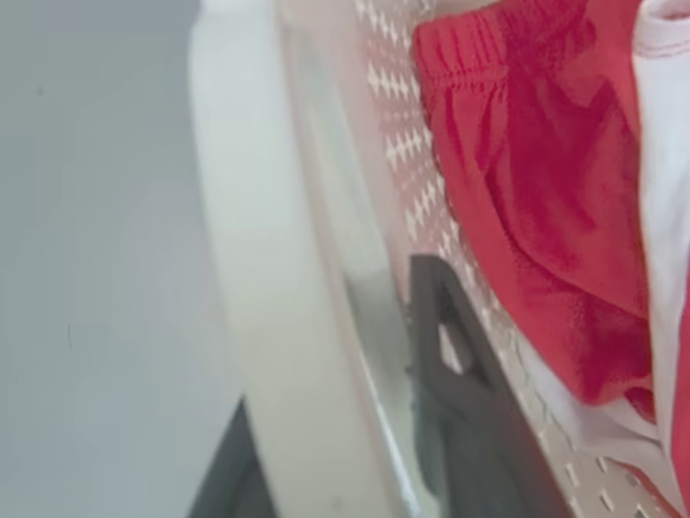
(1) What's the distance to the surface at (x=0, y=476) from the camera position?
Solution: 35.3cm
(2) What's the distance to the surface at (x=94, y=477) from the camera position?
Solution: 34.4cm
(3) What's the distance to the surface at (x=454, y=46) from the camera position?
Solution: 17.5cm
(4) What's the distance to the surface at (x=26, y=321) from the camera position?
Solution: 34.6cm
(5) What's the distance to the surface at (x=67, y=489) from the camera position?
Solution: 34.8cm
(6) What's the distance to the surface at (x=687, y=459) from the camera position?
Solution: 15.8cm
